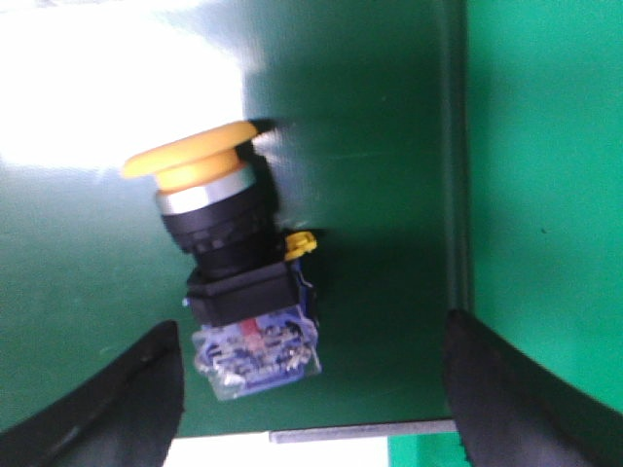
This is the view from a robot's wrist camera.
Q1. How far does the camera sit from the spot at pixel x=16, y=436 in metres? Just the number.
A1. 0.069

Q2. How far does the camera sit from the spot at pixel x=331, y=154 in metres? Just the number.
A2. 0.150

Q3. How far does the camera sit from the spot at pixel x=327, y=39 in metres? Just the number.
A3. 0.142

